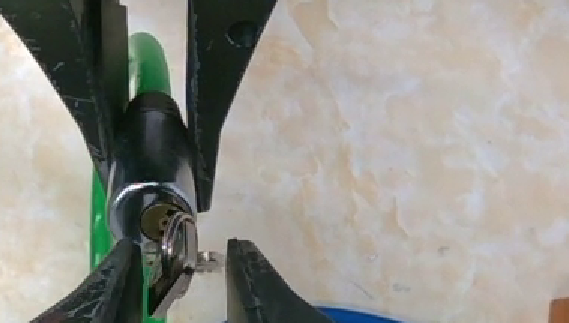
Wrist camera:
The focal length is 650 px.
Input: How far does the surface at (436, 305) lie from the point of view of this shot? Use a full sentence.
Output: Looking through the camera, the surface at (436, 305) is about 41.8cm away.
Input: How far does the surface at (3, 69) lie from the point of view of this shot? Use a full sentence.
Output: Looking through the camera, the surface at (3, 69) is about 40.3cm away.
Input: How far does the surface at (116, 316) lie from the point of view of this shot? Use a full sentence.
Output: Looking through the camera, the surface at (116, 316) is about 9.9cm away.
